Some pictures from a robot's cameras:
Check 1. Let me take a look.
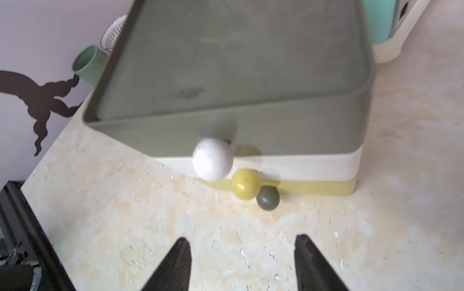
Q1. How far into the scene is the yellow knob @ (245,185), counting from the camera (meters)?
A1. 0.208 m

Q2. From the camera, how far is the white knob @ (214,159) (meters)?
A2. 0.139 m

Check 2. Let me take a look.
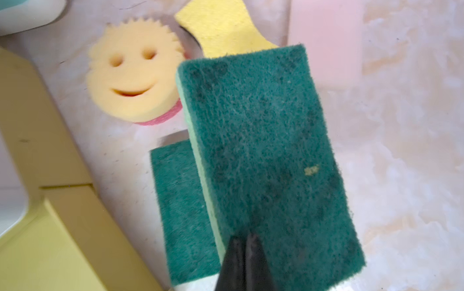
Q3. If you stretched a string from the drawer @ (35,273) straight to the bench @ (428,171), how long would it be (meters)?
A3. 0.404 m

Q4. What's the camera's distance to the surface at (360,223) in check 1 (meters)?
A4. 0.259 m

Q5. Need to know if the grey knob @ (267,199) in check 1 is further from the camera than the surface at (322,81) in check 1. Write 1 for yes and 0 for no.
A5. 1

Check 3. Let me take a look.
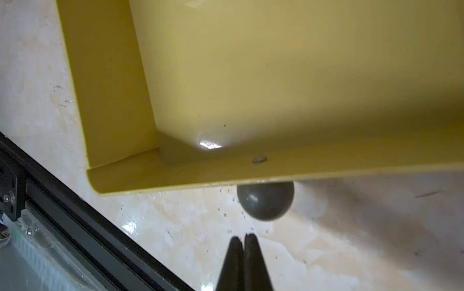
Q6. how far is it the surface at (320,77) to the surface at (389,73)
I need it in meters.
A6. 0.032 m

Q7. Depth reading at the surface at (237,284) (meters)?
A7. 0.073 m

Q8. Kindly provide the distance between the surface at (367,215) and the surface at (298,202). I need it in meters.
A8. 0.037 m

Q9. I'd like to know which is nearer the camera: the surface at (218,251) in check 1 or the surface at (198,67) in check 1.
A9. the surface at (198,67) in check 1

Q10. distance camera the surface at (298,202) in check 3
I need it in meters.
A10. 0.138 m

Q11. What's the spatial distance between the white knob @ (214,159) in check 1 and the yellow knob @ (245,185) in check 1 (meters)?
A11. 0.077 m

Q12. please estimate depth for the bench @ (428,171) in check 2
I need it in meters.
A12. 0.203 m

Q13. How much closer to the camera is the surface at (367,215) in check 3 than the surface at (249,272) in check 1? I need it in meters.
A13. 0.173 m

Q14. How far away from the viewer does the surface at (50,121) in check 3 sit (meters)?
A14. 0.272 m

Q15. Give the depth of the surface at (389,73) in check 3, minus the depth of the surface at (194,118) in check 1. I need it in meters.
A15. -0.029 m

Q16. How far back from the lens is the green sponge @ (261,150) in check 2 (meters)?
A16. 0.099 m

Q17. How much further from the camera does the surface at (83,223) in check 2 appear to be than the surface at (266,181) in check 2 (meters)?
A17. 0.105 m

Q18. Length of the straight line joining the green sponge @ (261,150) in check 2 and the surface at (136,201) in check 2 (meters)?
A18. 0.192 m

